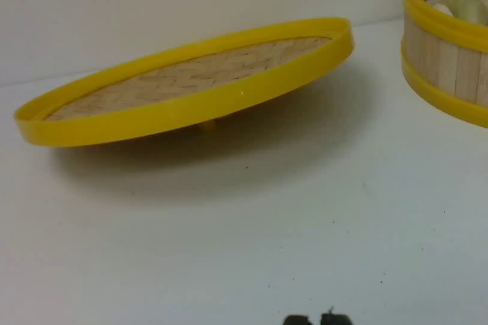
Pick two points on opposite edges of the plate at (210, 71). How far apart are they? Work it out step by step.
Actual size ~ 22.3 cm
Edge pixels: (20, 131), (352, 41)
Size in pixels = sqrt((352 - 20)**2 + (131 - 41)**2) = 344 px
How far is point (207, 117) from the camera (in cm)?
31.4
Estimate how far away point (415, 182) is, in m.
0.366
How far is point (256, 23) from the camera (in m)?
0.543
